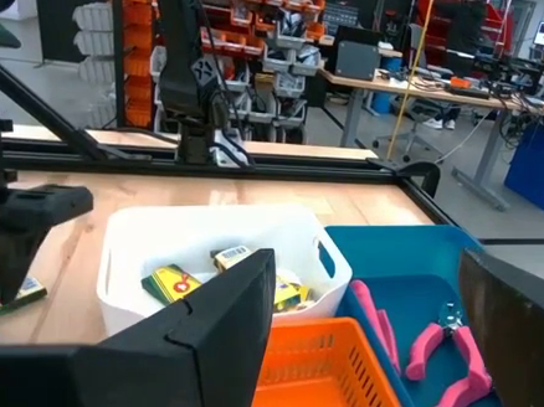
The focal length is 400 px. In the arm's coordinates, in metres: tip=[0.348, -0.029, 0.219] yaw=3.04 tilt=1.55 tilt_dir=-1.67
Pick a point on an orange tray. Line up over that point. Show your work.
Orange tray: pixel (321, 375)
Where the gripper would land: below the picture
Gap right in the picture ≈ 0.016 m
Gap up in the picture ≈ 0.157 m
Picture right, in the arm's axes = (cos(yaw), sin(yaw)) = (cos(3.04), sin(3.04)) = (-0.995, 0.101)
Picture up, in the arm's axes = (-sin(yaw), cos(yaw)) = (-0.101, -0.995)
Move = gap right × picture right + gap up × picture up = 0.016 × (-0.995, 0.101) + 0.157 × (-0.101, -0.995) = (-0.032, -0.155) m
Target = tip + move = (0.348, -0.029) + (-0.032, -0.155) = (0.316, -0.184) m
Distance to move = √((-0.032)² + (-0.155)²) = 0.158 m
Lined up already (within 0.02 m)? 0.158 ≥ 0.02, so no
